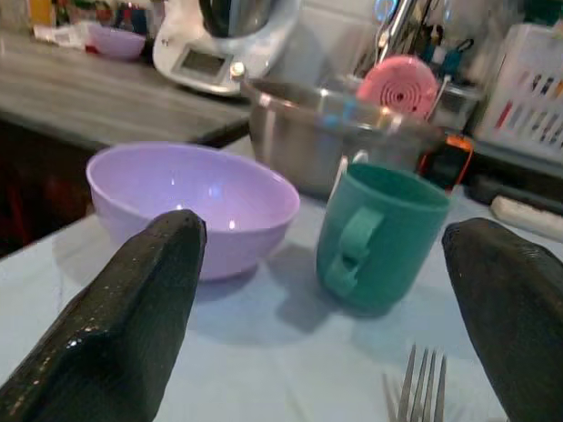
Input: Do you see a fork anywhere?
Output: yes
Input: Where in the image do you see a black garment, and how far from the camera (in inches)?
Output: no black garment visible
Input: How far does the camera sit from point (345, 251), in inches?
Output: 8.2
